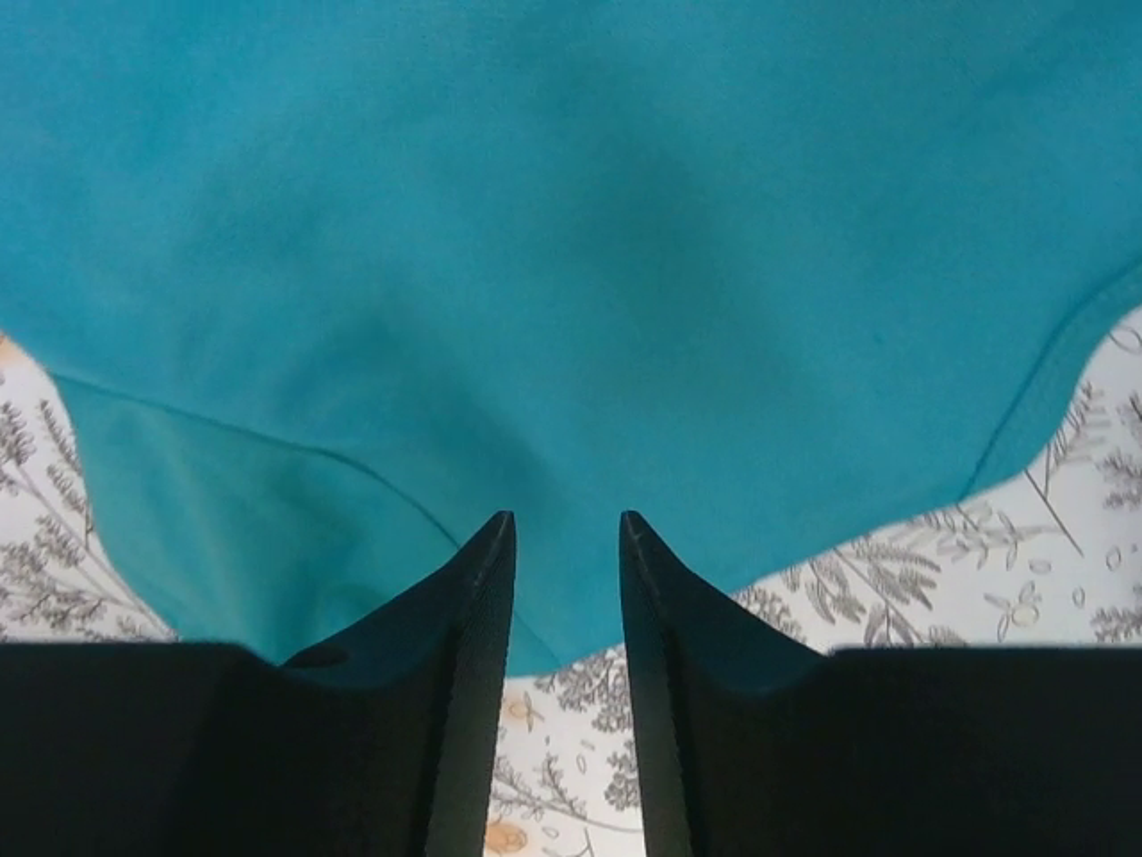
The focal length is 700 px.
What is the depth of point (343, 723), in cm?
4.6
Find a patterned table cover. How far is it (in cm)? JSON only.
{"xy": [1032, 561], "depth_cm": 20.7}
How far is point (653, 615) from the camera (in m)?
0.091
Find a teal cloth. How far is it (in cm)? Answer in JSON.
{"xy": [762, 275], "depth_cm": 17.5}
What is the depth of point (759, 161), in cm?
16.5
